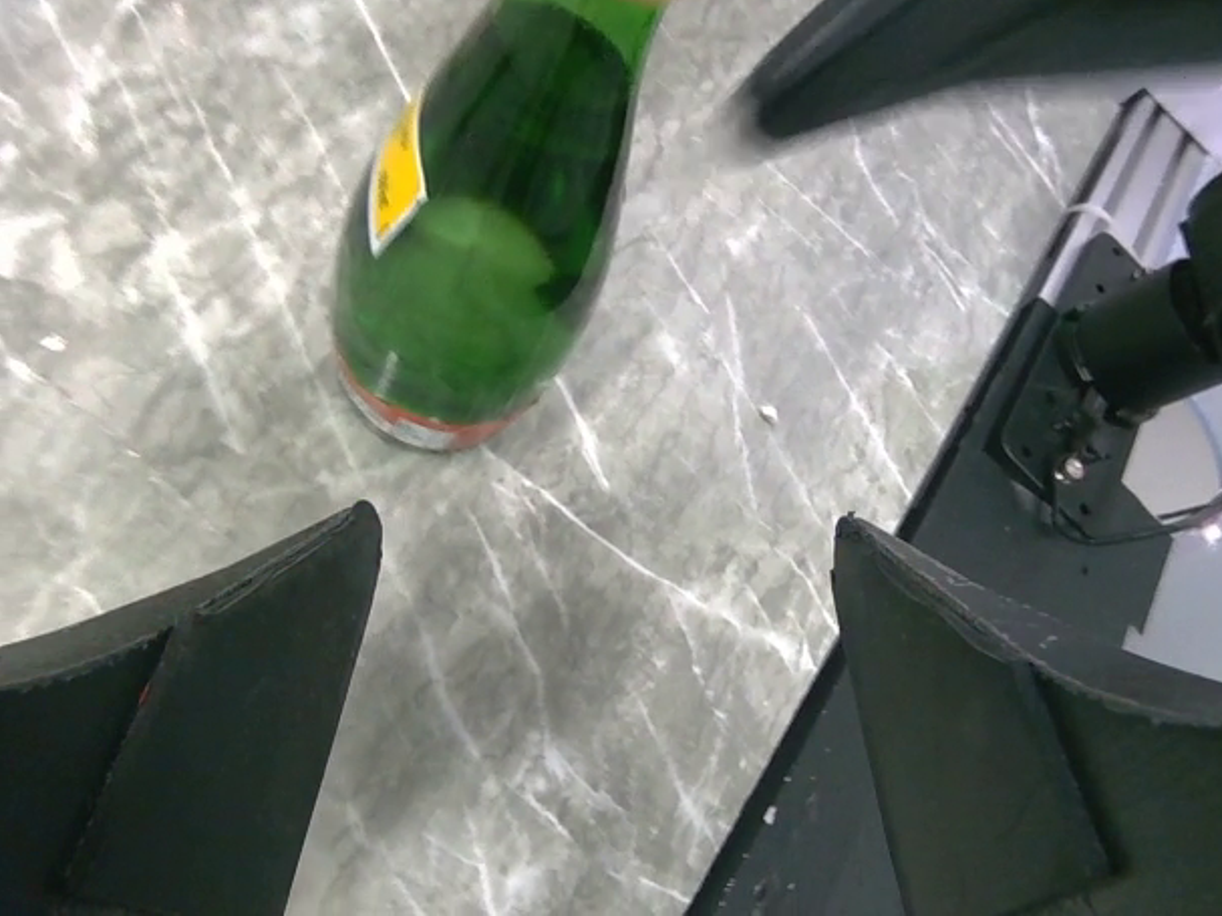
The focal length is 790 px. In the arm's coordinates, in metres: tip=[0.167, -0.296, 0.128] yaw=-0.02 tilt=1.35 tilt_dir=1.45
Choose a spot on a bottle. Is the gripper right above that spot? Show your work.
Bottle: pixel (474, 250)
Spot straight below the gripper: (467, 638)
Error right in the picture ≈ -0.030 m
Error up in the picture ≈ 0.058 m
Picture right, in the arm's axes = (cos(yaw), sin(yaw)) = (cos(-0.02), sin(-0.02)) = (1.000, -0.020)
Picture up, in the arm's axes = (-sin(yaw), cos(yaw)) = (0.020, 1.000)
Move = error right × picture right + error up × picture up = -0.030 × (1.000, -0.020) + 0.058 × (0.020, 1.000) = (-0.029, 0.059) m
New position = tip + move = (0.167, -0.296) + (-0.029, 0.059) = (0.138, -0.237) m
Length of the move = √((-0.029)² + 0.059²) = 0.066 m
Lined up (within 0.02 m)? 0.066 ≥ 0.02, so no
